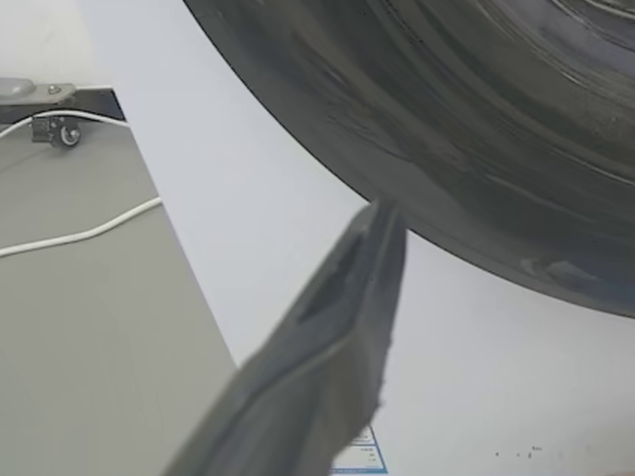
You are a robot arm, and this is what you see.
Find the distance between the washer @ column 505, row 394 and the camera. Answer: The depth of the washer @ column 505, row 394 is 46.2 centimetres.
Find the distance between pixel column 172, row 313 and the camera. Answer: The depth of pixel column 172, row 313 is 83.3 centimetres.
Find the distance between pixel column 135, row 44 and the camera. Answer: The depth of pixel column 135, row 44 is 36.4 centimetres.
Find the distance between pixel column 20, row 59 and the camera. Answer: The depth of pixel column 20, row 59 is 118.6 centimetres.
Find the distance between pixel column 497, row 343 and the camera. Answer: The depth of pixel column 497, row 343 is 43.3 centimetres.
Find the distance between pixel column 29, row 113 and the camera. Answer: The depth of pixel column 29, row 113 is 121.5 centimetres.
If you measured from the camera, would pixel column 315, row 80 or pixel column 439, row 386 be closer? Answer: Weighing pixel column 315, row 80 against pixel column 439, row 386 for camera distance, the nearer is pixel column 315, row 80.
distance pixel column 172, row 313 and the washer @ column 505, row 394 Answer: The real-world distance between pixel column 172, row 313 and the washer @ column 505, row 394 is approximately 45.0 centimetres.
